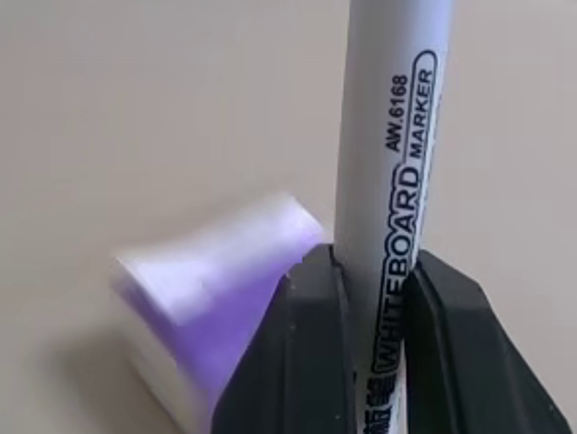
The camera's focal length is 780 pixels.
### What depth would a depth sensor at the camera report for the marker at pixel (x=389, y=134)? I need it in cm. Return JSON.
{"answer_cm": 11.3}

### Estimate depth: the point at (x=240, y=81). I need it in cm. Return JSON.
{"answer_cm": 73.7}

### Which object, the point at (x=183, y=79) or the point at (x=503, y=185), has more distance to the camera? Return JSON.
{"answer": "point at (x=183, y=79)"}

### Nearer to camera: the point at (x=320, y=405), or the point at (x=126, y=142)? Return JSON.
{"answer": "point at (x=320, y=405)"}

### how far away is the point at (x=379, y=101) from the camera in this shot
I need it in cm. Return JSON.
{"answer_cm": 11.2}

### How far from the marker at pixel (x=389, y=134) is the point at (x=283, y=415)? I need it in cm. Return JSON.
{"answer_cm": 4.5}

